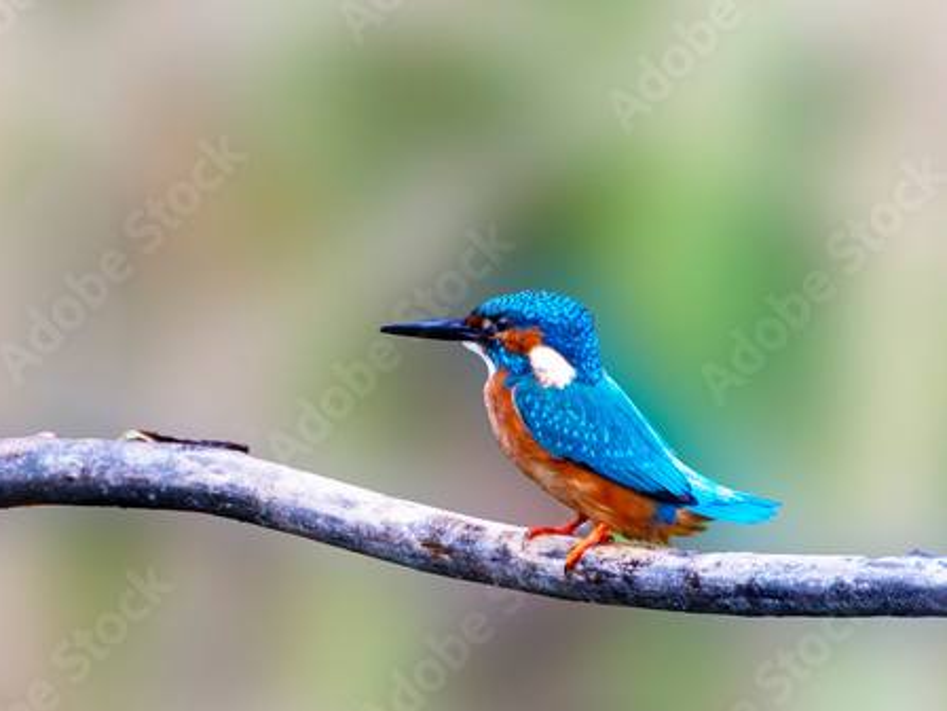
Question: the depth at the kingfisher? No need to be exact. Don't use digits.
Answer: fifty-seven centimetres

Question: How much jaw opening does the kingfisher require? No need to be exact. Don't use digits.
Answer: six centimetres

